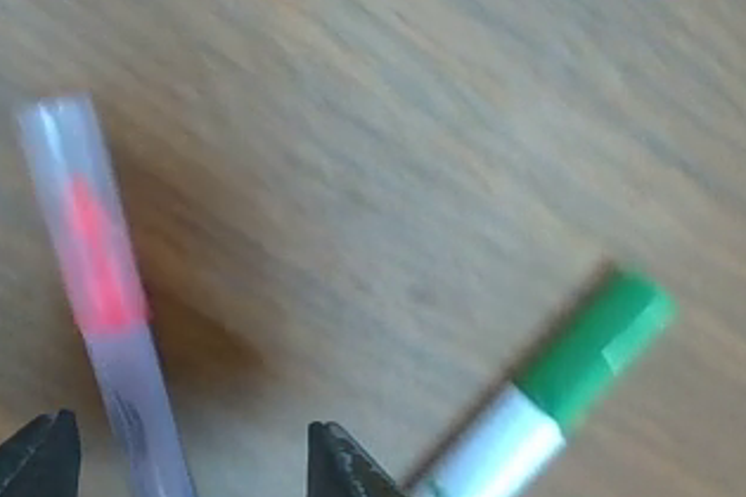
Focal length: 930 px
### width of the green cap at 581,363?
about 1.3 cm

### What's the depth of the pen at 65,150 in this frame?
about 15.0 cm

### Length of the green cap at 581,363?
about 3.0 cm

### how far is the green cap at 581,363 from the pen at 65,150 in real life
about 9.8 cm

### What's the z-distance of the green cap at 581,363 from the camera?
about 16.6 cm

